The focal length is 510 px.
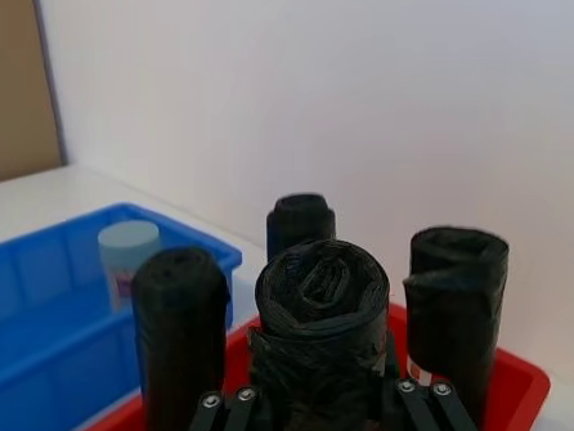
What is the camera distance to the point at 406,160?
16.56 inches

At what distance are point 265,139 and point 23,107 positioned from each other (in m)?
0.465

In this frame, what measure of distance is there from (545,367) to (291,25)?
36.1cm

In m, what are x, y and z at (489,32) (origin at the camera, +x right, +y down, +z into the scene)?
(0.140, -0.127, 0.338)

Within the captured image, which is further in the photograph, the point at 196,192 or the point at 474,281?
the point at 196,192

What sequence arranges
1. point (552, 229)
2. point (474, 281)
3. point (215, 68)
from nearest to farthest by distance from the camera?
1. point (474, 281)
2. point (552, 229)
3. point (215, 68)

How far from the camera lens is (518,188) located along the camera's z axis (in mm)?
363

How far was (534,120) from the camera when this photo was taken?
33.8 cm

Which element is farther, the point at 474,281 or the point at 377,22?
the point at 377,22

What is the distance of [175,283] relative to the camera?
8.43 inches

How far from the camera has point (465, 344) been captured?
0.243m

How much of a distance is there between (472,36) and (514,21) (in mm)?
30

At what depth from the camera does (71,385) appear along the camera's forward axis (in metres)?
0.338

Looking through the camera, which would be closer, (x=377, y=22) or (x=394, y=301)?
(x=377, y=22)

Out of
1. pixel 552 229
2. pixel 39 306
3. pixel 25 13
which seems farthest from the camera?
pixel 25 13

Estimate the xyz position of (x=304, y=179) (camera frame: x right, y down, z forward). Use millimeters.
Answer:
(18, -37, 511)

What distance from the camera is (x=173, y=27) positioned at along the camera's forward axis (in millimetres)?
567

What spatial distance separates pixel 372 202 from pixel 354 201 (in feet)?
0.067

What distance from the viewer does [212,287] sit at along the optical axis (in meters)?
0.221

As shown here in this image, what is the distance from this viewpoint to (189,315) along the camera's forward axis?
0.215 metres

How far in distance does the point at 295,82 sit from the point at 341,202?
0.122 meters

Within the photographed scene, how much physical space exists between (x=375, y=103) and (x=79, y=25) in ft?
1.589

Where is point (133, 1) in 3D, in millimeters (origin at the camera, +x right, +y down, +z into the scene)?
(-183, -255, 599)
